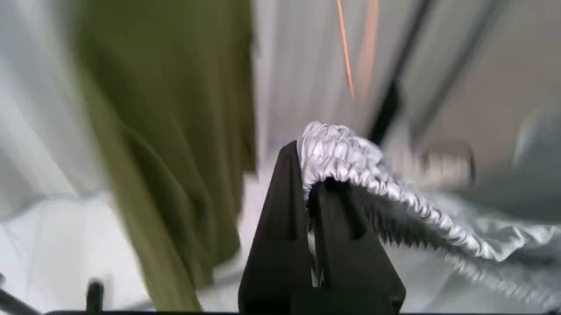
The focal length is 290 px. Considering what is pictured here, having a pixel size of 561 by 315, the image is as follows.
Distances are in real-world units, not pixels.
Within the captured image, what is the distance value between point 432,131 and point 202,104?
1.438 metres

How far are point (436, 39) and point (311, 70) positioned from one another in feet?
2.190

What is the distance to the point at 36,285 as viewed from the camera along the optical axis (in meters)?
0.890

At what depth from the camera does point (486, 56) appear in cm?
118.2

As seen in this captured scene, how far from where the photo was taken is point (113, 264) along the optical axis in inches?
38.07

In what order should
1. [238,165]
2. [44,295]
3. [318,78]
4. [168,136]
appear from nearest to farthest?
[168,136] → [238,165] → [44,295] → [318,78]

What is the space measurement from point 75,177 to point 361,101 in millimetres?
1284

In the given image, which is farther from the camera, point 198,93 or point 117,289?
point 117,289

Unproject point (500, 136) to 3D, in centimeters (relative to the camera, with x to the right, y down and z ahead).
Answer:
(92.9, -9.7, 117.9)

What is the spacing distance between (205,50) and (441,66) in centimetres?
154.0

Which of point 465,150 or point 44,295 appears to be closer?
point 44,295

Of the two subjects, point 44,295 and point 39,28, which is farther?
point 44,295

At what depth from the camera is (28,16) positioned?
2.346 feet

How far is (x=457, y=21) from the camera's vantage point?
4.321 feet

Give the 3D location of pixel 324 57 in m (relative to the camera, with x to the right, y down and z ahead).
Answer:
(0.188, -0.422, 1.169)

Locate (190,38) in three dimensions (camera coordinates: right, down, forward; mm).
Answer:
(-87, -119, 277)

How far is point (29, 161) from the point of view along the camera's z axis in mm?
975

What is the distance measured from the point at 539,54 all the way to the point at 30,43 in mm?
1647

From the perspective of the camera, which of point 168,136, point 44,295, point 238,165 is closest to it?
point 168,136

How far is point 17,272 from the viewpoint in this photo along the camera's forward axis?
913mm

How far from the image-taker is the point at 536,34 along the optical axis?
1022mm

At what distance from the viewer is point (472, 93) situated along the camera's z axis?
4.111 ft

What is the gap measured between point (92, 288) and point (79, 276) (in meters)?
0.087
